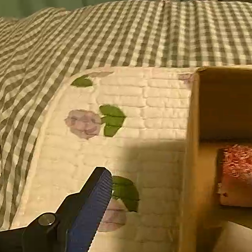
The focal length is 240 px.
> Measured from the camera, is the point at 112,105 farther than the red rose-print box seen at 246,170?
yes
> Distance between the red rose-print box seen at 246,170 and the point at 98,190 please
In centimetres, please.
Roughly 18.1 centimetres.
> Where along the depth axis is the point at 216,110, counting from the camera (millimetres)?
216 millimetres from the camera.
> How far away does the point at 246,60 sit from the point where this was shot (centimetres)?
Approximately 30.2 centimetres.
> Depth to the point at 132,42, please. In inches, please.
The camera is 14.7 inches from the point at 132,42.
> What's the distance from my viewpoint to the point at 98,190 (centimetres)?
Looks like 10.6 centimetres.
